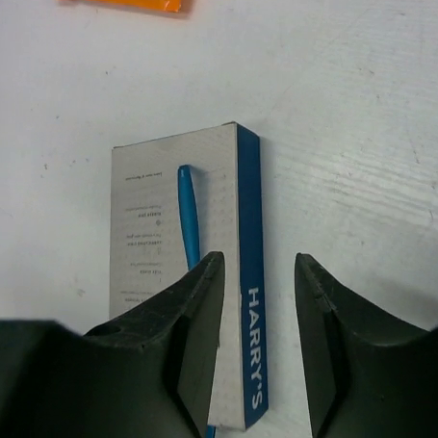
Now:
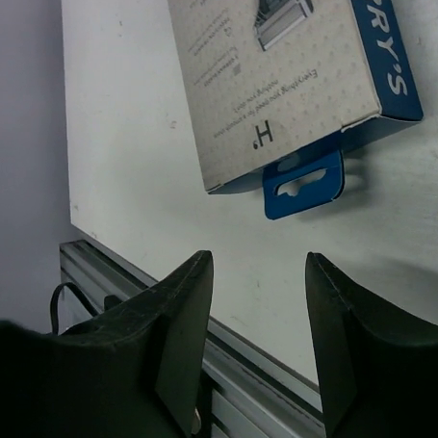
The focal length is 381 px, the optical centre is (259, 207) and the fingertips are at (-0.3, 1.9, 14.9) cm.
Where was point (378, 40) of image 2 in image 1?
[252, 374]
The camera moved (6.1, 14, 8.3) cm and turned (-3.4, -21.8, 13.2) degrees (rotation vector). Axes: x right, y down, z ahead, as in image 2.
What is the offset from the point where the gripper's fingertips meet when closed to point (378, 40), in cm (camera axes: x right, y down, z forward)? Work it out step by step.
Same point in image 1: (252, 374)
Lens distortion: small
Without the rotation = (252, 374) rotated by (3.4, 21.8, -13.2) degrees = (440, 341)
Shift in y = 341 − 40 = 301 px
Pixels from centre = 341 − 207 = 134 px
Depth = (focal length × move down − pixels from centre × move ahead) ÷ shift = (381 × 14 − 134 × 8.3) ÷ 301 = (5334 − 1112.2) ÷ 301 = 4221.8 ÷ 301 = 14.0 cm
Right of the camera = (x − centre x) × depth ÷ focal length = (378 − 259) × 14.0 ÷ 381 = 4.4 cm
Down from the camera = (y − centre y) × depth ÷ focal length = (40 − 207) × 14.0 ÷ 381 = -6.1 cm
Offset = (right, down, depth) − fingertips = (4.4, -6.1, 14.0) − (-0.3, 1.9, 14.9) = (4.7, -8.0, -0.9) cm
Would the fingertips close on that exact spot? no
